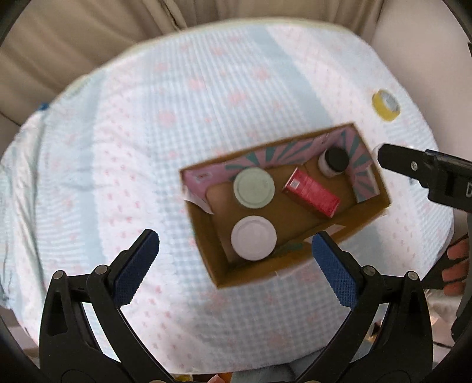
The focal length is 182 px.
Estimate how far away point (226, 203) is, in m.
0.32
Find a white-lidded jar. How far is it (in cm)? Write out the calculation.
Pixel: (253, 237)
Opposite edges: (238, 254), (270, 222)
Size in the image = sqrt((270 - 238)^2 + (254 - 222)^2) = 45 px
Actual size: about 6.9 cm
Distance = focal length * actual size / size in the image = 182 * 6.9 / 45 = 27.9 cm
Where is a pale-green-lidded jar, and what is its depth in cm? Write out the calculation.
Pixel: (253, 186)
Opposite edges: (254, 167), (254, 209)
Size in the image = 209 - 167 = 42 px
Actual size: about 6.7 cm
Distance = focal length * actual size / size in the image = 182 * 6.7 / 42 = 29.0 cm
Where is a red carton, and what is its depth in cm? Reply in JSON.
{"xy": [310, 192], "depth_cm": 29.5}
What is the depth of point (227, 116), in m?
0.37
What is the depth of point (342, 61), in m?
0.43
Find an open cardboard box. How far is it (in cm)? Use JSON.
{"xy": [367, 217], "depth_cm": 23.2}
